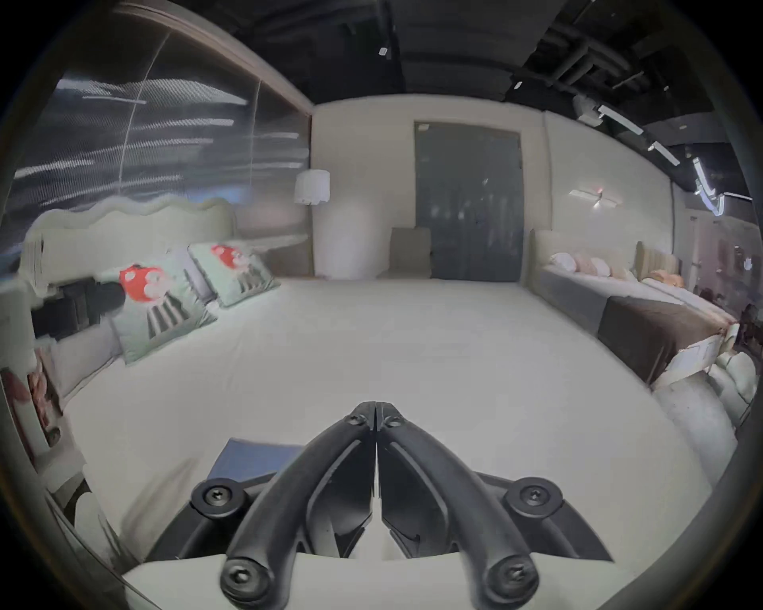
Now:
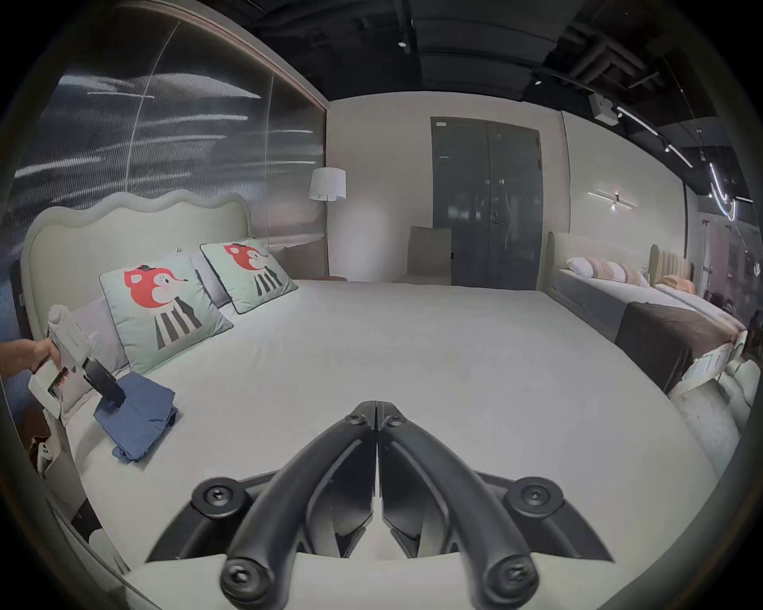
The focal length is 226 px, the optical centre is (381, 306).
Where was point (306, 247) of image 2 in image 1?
[292, 248]
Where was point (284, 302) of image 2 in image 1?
[267, 298]
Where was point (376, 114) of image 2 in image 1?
[360, 117]
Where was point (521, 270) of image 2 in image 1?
[503, 267]
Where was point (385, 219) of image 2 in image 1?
[368, 220]
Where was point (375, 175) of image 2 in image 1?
[359, 177]
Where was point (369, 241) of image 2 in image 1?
[353, 241]
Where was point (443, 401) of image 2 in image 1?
[395, 377]
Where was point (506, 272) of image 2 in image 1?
[488, 270]
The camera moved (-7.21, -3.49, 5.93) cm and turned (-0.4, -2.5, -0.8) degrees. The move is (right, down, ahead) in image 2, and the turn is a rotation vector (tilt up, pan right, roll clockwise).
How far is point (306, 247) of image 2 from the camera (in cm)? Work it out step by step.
Match in image 1: (292, 248)
Lens distortion: small
Without the rotation = (292, 248) rotated by (0.4, 2.5, 0.8) degrees = (304, 246)
Shift in x = 304 - 306 = -2 px, too small to triangulate
Depth by eye: about 239.7 cm
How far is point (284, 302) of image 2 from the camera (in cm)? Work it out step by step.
Match in image 1: (267, 298)
Lens distortion: too large to triangulate
Depth by eye: about 98.1 cm
